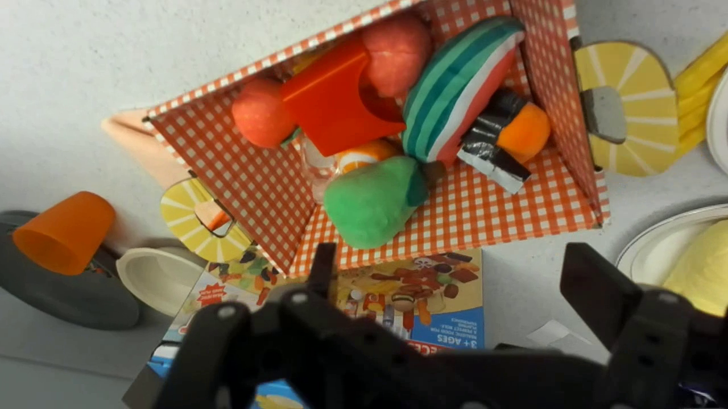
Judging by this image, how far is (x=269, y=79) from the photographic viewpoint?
1.060ft

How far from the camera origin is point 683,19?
0.27 meters

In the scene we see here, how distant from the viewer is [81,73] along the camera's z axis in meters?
0.39

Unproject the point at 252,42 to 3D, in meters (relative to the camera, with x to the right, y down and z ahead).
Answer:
(-0.091, -0.132, 0.336)

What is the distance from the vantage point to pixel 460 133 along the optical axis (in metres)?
0.29

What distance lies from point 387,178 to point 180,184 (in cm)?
15.2

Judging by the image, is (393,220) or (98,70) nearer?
(393,220)

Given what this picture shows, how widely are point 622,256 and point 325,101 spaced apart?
1.028ft

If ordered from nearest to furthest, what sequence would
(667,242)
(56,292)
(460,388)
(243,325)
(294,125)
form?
(460,388) → (243,325) → (294,125) → (667,242) → (56,292)

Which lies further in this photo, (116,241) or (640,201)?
(116,241)

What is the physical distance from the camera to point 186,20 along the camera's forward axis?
13.22 inches

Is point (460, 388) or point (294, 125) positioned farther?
point (294, 125)

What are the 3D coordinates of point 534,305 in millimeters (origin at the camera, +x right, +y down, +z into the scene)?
(196, 117, 486)

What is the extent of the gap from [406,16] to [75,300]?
27.61 inches

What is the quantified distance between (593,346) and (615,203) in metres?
0.22

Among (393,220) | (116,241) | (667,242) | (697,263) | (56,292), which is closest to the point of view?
(393,220)

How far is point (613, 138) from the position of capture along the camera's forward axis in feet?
0.72

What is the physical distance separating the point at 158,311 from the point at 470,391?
676 millimetres

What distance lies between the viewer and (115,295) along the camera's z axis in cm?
63.3

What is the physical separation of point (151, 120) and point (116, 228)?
0.33 meters

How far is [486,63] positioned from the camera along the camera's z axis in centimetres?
25.7

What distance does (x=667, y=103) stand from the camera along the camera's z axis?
7.18 inches

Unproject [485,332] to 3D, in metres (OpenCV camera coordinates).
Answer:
(0.156, 0.164, 0.540)
